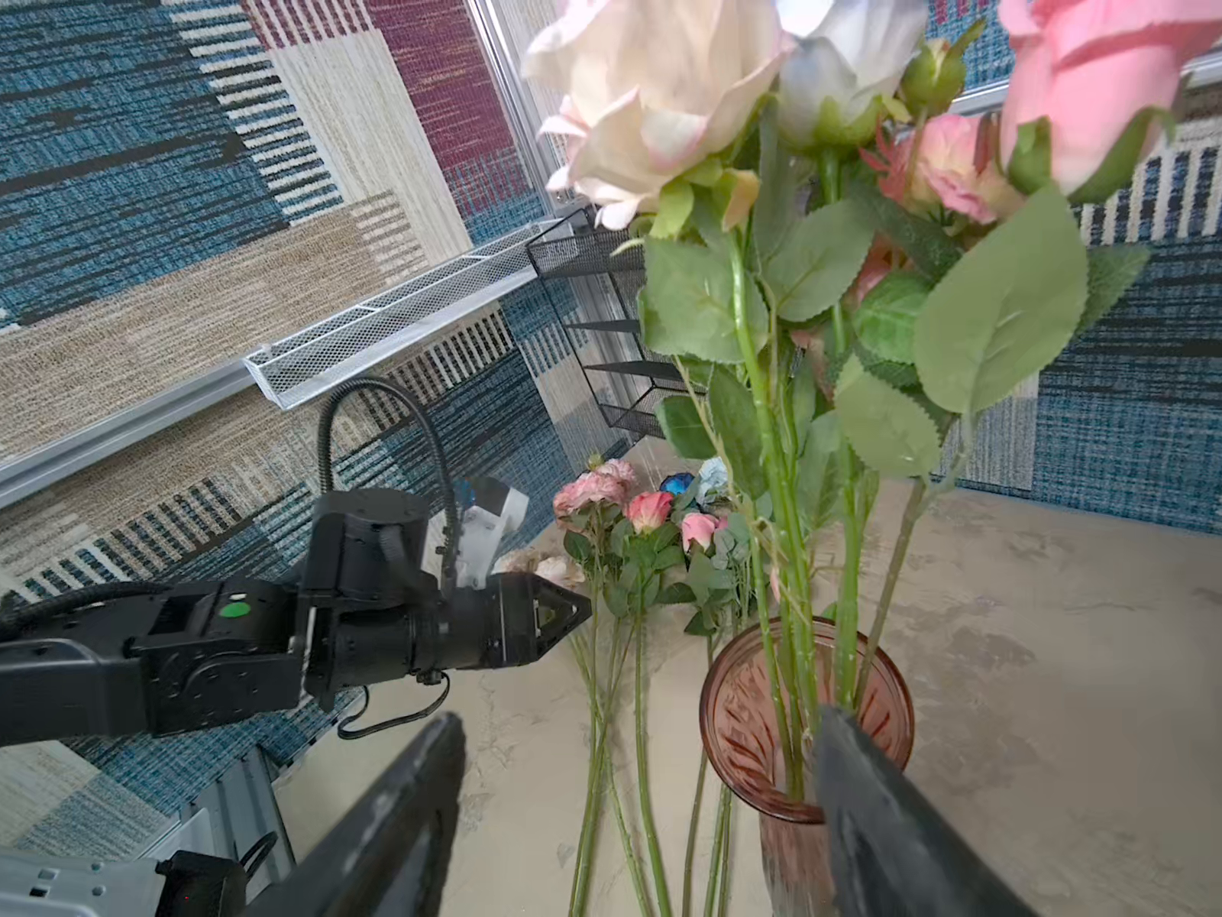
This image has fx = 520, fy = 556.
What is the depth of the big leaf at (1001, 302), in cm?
17.3
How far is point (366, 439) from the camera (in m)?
0.713
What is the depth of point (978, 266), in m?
0.161
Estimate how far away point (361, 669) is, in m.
0.340
